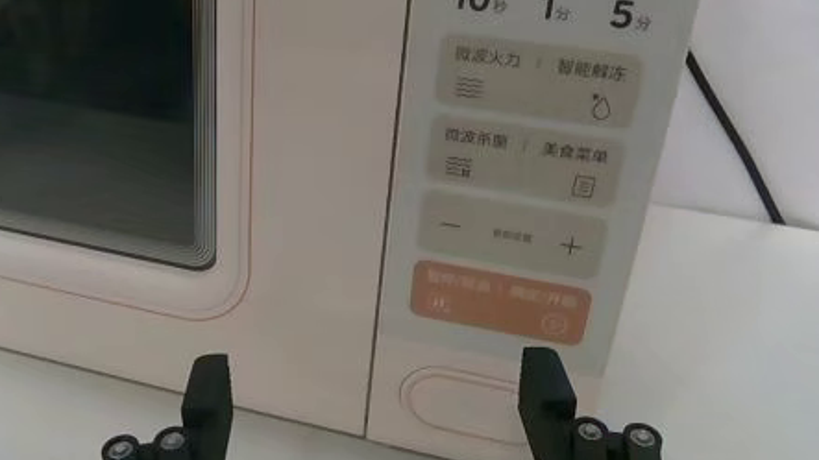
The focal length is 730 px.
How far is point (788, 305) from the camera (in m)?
0.41
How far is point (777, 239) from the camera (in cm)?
48.3
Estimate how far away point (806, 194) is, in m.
0.49
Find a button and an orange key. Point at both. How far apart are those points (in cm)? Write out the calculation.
Button: pixel (479, 405), depth ≈ 25.4 cm
Orange key: pixel (498, 302), depth ≈ 23.7 cm
Gap in the image plane ≈ 4.0 cm
Depth gap = 25.4 - 23.7 = 1.7 cm
Distance = √(gap in the image plane² + depth gap²) = √(4.0² + 1.7²) = 4.3 cm
